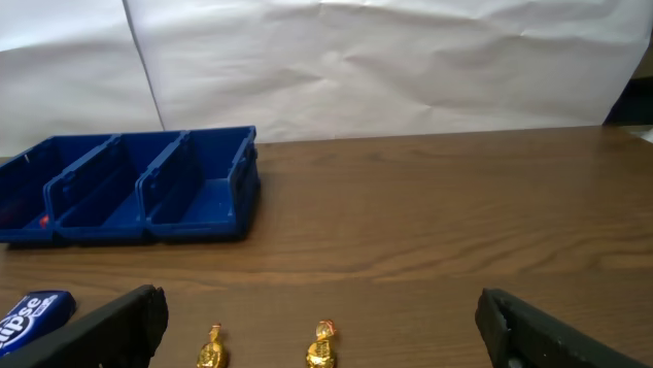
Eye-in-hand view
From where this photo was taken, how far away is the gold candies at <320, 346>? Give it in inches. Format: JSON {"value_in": 9.9}
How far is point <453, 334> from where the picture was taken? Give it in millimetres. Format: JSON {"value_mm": 270}
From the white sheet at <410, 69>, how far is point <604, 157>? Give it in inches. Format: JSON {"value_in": 12.8}
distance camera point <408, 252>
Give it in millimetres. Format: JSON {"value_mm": 356}
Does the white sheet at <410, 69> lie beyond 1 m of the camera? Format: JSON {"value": false}
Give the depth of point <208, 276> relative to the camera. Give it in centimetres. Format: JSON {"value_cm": 34.0}
